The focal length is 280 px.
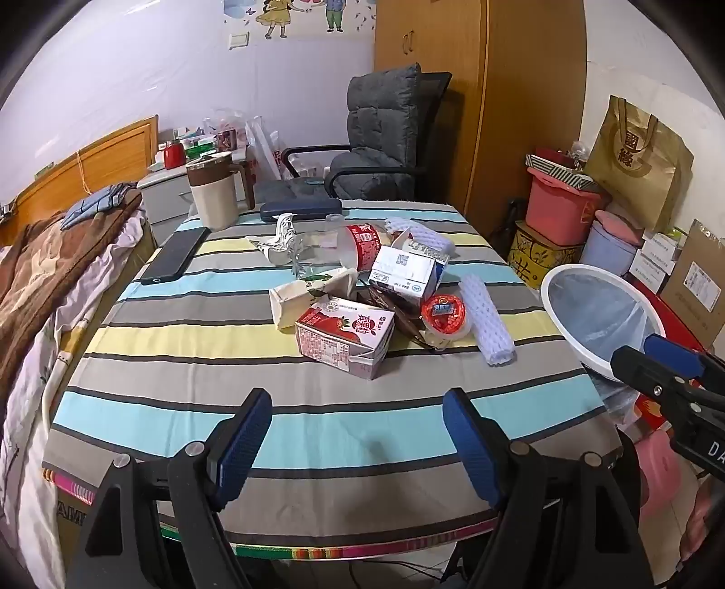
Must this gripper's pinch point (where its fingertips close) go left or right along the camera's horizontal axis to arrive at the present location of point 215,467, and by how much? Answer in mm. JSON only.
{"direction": "left", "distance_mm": 42}

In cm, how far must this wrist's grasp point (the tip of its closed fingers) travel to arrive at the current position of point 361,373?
9.3

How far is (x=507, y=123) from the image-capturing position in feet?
1.89

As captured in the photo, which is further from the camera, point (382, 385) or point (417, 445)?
point (382, 385)

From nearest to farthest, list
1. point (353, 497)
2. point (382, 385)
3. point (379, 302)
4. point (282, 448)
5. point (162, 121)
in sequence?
point (353, 497) → point (282, 448) → point (382, 385) → point (379, 302) → point (162, 121)

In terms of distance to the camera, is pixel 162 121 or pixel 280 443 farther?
pixel 162 121

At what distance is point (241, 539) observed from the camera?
121mm

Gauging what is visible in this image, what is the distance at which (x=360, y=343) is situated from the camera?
8.17 inches

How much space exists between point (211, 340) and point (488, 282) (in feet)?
1.11

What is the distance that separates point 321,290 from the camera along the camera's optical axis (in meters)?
0.25

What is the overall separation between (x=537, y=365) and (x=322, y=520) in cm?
23.7

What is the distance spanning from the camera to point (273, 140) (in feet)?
3.23

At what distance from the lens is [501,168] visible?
0.68 m

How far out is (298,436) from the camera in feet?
0.61

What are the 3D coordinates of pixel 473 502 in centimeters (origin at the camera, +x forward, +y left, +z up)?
(14.6, -7.7, -12.5)

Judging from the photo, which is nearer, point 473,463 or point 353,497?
point 473,463

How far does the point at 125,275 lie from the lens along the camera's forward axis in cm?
62.9

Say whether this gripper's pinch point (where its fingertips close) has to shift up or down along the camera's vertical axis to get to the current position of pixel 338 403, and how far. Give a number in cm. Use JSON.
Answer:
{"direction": "down", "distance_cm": 3.2}

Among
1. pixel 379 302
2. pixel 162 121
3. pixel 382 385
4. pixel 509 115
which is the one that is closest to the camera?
pixel 382 385

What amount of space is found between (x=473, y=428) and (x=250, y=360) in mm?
205

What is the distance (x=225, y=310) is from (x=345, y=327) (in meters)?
0.15

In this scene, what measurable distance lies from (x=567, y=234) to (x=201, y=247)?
3.165 ft

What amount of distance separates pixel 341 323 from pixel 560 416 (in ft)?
0.71

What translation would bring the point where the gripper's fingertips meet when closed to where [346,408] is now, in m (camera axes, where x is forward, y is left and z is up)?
(0.074, 0.010, -0.035)

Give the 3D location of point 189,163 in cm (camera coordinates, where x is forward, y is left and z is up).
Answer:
(37.0, 30.2, 27.3)

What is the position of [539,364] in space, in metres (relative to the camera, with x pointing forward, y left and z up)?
(0.237, -0.182, -0.048)

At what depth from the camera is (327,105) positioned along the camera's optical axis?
1.02 m
